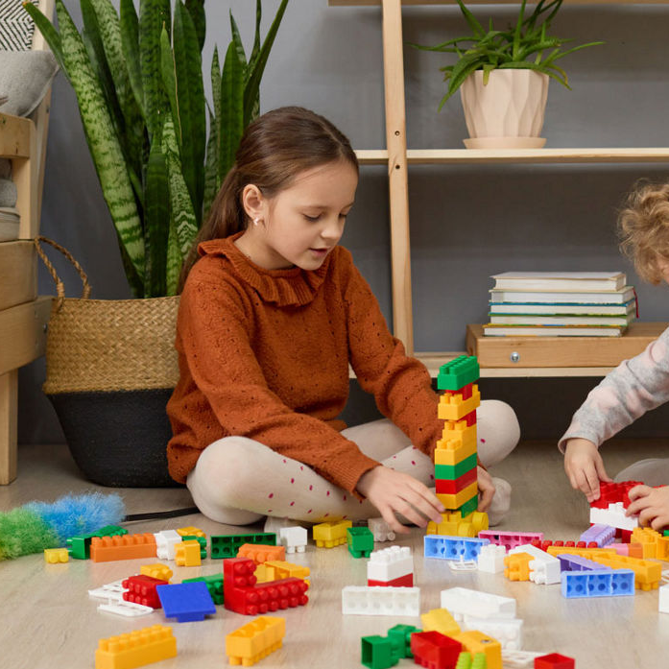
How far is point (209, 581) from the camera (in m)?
1.252
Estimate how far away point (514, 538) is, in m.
1.440
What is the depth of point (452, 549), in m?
1.420
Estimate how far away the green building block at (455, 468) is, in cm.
142.0
